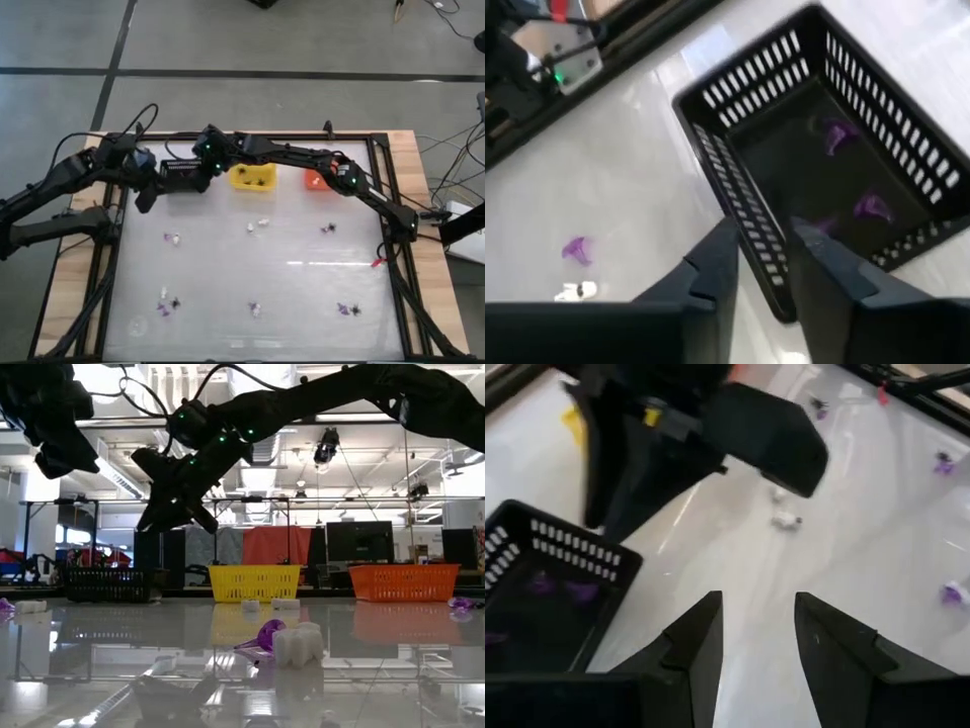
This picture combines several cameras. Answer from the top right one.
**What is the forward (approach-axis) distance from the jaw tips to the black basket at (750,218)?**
Close to 8.0 cm.

